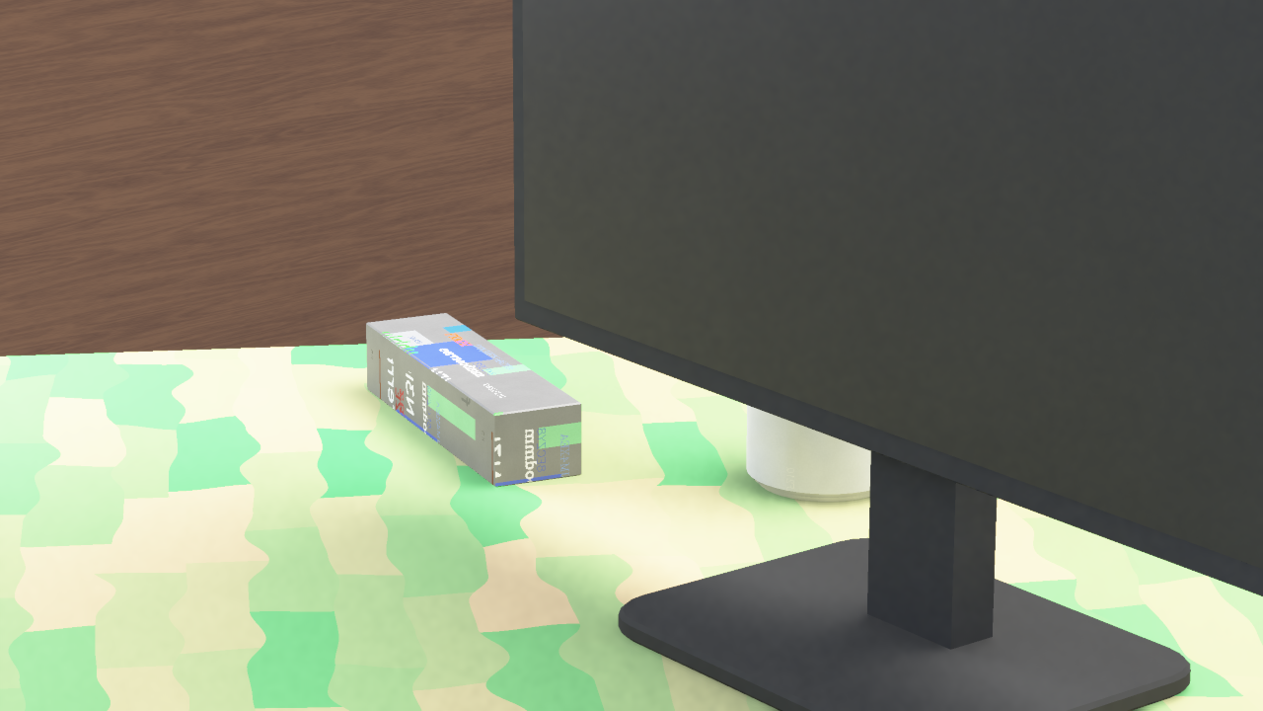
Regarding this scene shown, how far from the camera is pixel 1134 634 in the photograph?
1.519 metres

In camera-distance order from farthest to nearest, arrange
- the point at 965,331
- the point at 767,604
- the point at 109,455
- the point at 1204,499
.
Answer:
the point at 109,455
the point at 767,604
the point at 965,331
the point at 1204,499

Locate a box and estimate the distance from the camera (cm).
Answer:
[475,399], 175.3 cm

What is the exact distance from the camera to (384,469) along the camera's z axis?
176.8cm

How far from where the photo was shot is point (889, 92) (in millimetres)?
1454

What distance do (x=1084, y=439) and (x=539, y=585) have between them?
31.8 centimetres

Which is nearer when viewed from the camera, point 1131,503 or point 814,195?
point 1131,503

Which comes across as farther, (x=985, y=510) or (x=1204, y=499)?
(x=985, y=510)

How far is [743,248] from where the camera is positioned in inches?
61.07

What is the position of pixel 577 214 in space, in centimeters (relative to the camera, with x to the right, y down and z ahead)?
(-2.6, -6.8, 164.8)

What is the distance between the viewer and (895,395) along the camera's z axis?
58.47 inches

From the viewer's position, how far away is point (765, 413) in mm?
1718

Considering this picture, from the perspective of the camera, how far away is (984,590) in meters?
1.505

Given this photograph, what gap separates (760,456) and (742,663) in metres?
0.257

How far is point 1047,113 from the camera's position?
1380 mm

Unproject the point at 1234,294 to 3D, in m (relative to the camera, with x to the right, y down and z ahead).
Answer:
(0.231, -0.023, 1.316)

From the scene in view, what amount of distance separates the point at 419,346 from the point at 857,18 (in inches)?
18.06

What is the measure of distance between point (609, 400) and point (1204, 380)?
1.954 feet
